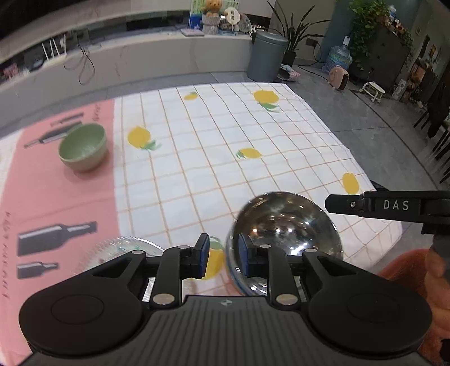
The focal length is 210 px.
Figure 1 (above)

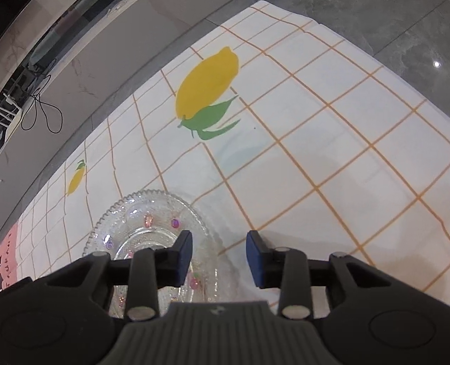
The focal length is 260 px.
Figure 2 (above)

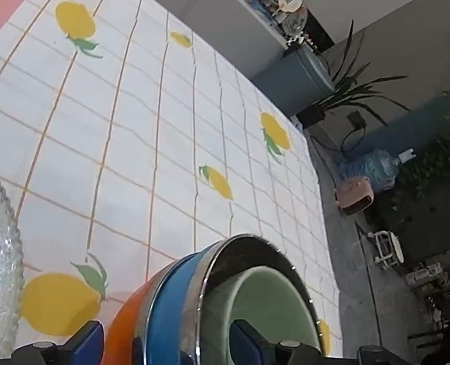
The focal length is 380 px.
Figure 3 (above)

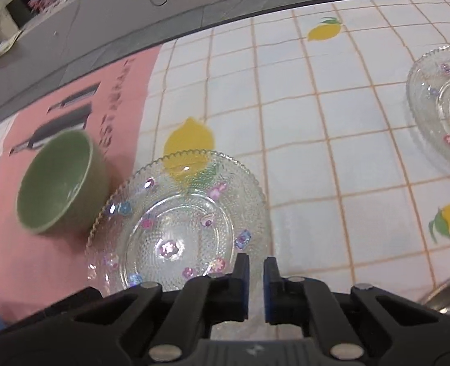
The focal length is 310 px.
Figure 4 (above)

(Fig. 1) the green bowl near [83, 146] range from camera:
313 millimeters
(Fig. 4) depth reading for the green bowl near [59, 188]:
259 millimeters
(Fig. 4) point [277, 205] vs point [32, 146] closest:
point [277, 205]
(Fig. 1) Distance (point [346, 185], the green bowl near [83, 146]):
513 millimeters
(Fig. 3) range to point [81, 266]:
202 millimeters
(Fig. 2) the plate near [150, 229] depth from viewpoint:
183 millimeters
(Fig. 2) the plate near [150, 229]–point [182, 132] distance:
92 millimeters
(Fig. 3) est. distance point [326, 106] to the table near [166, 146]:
1742 millimeters
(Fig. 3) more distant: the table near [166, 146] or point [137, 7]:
point [137, 7]
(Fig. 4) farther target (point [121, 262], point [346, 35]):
point [346, 35]
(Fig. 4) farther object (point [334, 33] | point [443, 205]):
point [334, 33]
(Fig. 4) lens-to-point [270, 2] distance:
1042 millimeters
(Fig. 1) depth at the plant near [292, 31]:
1354 millimeters
